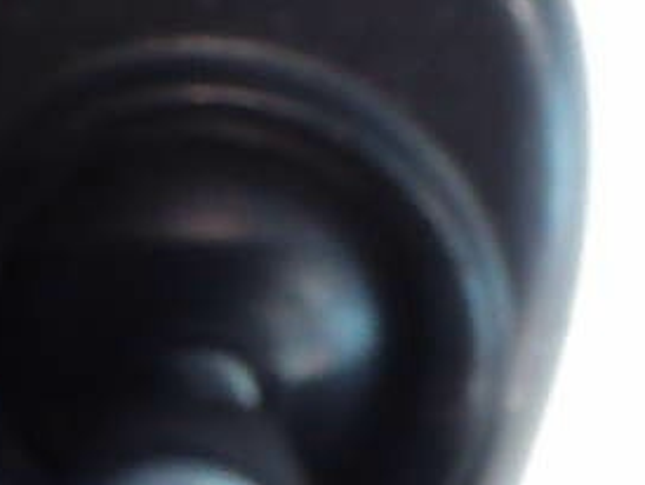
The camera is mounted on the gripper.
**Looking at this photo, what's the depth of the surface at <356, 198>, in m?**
0.059 m.

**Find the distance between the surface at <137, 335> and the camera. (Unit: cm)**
5.9 cm.

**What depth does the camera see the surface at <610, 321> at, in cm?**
10.5 cm.

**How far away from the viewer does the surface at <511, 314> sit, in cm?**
6.2 cm.

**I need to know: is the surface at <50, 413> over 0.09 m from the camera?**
No.

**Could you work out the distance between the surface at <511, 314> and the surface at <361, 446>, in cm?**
1.1 cm.

